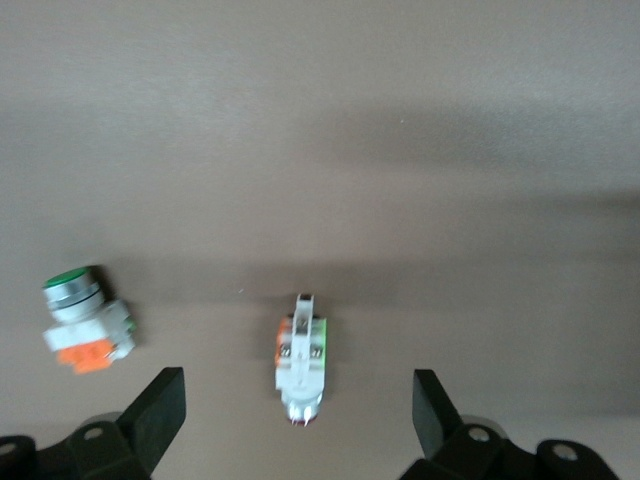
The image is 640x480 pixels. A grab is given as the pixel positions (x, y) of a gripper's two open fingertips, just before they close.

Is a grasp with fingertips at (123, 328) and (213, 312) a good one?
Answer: No

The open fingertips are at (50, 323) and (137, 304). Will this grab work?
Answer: Yes

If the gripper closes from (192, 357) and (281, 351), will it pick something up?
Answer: No

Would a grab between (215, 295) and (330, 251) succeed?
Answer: No

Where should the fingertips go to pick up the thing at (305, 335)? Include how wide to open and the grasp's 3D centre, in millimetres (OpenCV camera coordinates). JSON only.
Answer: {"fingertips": [[264, 352], [339, 357]], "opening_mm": 51, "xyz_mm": [-14, 76, 265]}

